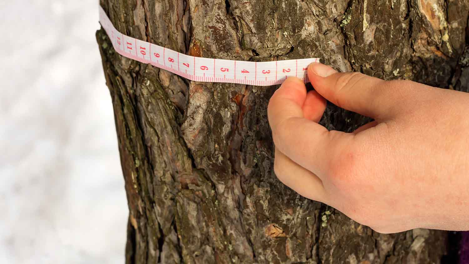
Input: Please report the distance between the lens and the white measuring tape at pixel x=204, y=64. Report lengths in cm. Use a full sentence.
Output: In this image, the depth of the white measuring tape at pixel x=204, y=64 is roughly 33.3 cm.
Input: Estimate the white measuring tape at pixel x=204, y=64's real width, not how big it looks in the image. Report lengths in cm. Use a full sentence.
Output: To grasp the white measuring tape at pixel x=204, y=64, the gripper must open about 1.1 cm.
